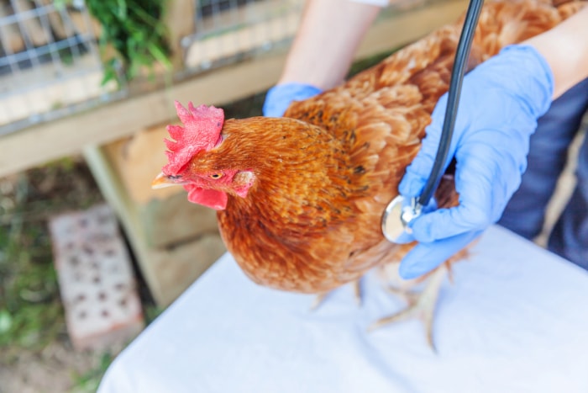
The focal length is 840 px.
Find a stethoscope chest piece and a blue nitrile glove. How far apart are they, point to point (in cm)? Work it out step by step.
Stethoscope chest piece: pixel (399, 219), depth: about 61.5 cm
Blue nitrile glove: pixel (479, 153), depth: about 60.9 cm
Difference across the image: about 7.4 cm
Depth difference = 61.5 - 60.9 = 0.6 cm
Total distance = sqrt(difference across the image^2 + depth difference^2) = sqrt(7.4^2 + 0.6^2) = 7.4 cm
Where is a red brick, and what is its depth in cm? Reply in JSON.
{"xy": [95, 278], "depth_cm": 105.8}
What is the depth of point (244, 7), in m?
0.958
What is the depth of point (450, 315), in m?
0.679
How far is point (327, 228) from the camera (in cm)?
60.4
